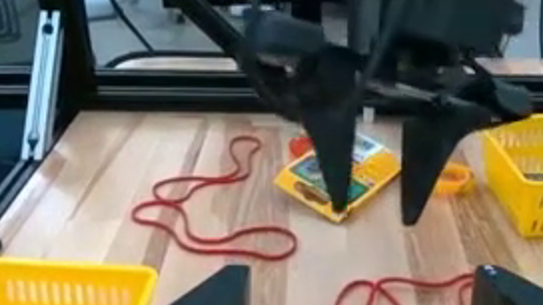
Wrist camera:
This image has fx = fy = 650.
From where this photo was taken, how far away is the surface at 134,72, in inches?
29.1 inches
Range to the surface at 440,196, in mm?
541 millimeters
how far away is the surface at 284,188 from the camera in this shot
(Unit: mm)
537 millimeters
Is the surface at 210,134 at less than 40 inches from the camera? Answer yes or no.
yes
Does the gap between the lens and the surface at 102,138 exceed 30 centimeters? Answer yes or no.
yes
